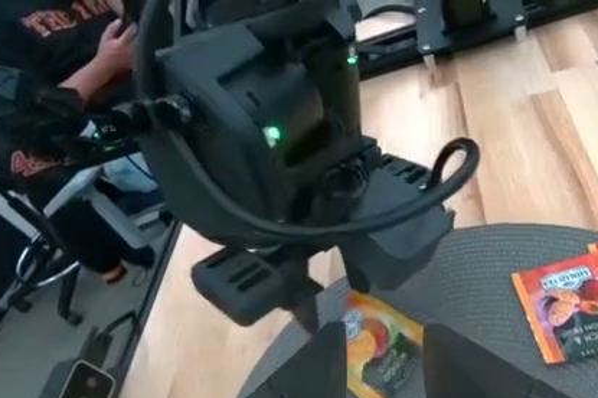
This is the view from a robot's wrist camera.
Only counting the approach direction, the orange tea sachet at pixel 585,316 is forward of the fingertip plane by 17.5 centimetres.
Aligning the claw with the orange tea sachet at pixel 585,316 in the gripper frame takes 14.6 centimetres right and 8.3 centimetres down.
